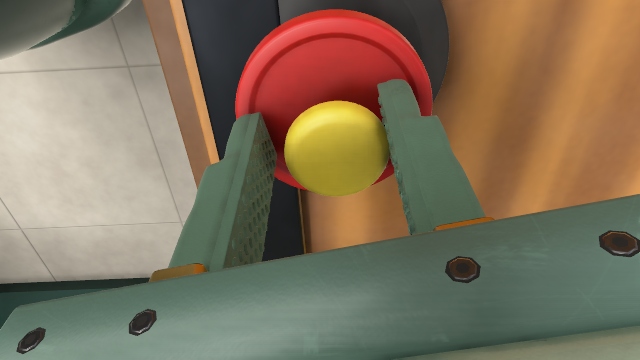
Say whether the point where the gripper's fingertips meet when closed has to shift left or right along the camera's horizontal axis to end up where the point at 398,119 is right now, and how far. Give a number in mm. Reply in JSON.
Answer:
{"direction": "right", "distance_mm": 21}

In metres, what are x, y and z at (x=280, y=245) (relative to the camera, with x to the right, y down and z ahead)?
(-0.024, 0.041, 0.255)

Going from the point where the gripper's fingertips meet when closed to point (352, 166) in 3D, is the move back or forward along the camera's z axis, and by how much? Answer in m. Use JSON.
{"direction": "back", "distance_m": 0.020}

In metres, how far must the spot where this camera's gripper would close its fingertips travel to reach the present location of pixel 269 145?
0.02

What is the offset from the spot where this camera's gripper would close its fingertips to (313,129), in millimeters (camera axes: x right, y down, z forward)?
(-4, 6, -28)

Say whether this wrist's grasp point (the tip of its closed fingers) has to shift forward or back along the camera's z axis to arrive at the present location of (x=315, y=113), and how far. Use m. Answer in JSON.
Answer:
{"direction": "back", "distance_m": 0.028}

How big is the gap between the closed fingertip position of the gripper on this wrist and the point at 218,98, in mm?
67

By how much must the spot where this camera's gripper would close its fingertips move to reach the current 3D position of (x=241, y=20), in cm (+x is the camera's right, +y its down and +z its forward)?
(-3.4, -4.5, 2.1)

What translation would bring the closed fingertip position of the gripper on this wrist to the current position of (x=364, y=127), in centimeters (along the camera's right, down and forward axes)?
(1.2, 0.6, -2.8)

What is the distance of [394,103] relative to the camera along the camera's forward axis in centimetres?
12.7

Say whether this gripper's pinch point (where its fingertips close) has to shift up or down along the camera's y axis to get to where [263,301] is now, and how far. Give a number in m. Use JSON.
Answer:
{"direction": "down", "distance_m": 0.040}

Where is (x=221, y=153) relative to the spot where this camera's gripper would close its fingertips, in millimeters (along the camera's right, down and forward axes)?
(-52, 8, 62)

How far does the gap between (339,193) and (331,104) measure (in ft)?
0.10

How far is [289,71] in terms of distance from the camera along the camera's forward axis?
0.466ft

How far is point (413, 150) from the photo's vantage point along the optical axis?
105mm

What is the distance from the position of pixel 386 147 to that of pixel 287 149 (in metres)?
0.03

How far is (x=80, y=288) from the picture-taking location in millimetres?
1679

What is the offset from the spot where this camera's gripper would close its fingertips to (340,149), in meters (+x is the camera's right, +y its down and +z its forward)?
(0.005, 0.012, -0.024)

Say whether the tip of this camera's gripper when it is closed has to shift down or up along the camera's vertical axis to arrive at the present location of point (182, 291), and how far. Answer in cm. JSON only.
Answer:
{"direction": "down", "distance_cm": 4.0}

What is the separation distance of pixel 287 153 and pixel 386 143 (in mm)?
31
